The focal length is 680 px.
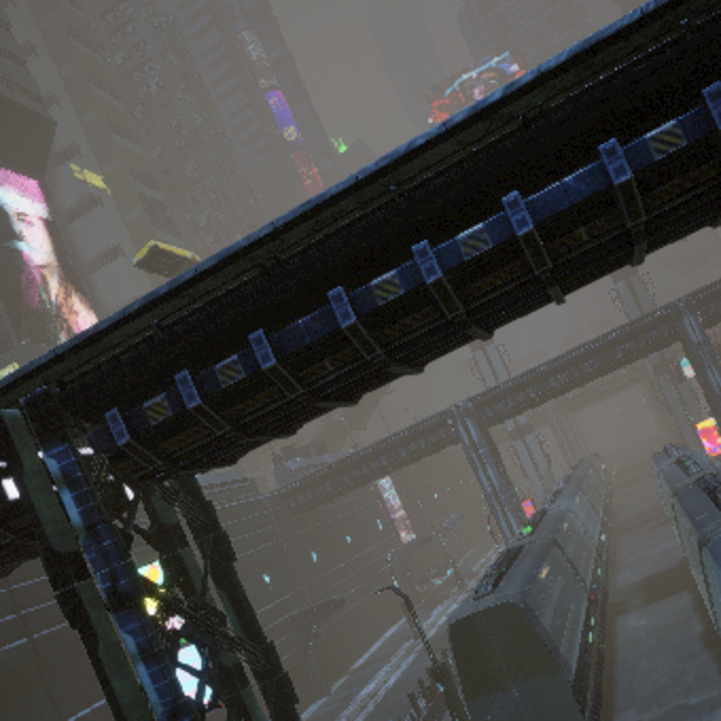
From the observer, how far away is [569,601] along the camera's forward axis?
2272cm

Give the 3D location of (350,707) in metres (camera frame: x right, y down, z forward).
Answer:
(-0.46, 16.99, 31.53)

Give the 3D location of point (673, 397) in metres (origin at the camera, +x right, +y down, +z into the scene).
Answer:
(27.38, 3.24, 55.93)

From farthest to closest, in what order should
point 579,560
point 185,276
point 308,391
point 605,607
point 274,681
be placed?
1. point 579,560
2. point 605,607
3. point 274,681
4. point 308,391
5. point 185,276

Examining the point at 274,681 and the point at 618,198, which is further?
the point at 274,681

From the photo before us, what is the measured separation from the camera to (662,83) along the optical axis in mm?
8254

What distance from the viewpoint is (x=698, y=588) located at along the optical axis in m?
28.1

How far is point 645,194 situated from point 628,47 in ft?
5.63

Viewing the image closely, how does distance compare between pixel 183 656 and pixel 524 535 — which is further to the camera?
pixel 524 535

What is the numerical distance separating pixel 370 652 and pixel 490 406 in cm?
1827

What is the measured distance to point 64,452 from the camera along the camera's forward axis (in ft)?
37.4

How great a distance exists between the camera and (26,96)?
190ft

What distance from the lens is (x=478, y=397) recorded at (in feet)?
127

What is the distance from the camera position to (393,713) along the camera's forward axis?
27367 millimetres

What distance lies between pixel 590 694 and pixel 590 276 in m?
12.6

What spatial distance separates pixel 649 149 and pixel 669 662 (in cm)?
2032

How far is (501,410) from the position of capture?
38.7m

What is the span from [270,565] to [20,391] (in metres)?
29.9

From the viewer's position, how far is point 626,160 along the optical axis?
852 centimetres

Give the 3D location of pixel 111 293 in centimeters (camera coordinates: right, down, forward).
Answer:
(-2599, -635, 8038)

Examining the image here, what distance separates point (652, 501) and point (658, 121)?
184ft

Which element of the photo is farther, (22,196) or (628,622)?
(22,196)

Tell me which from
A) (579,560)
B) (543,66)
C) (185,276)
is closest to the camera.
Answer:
(543,66)
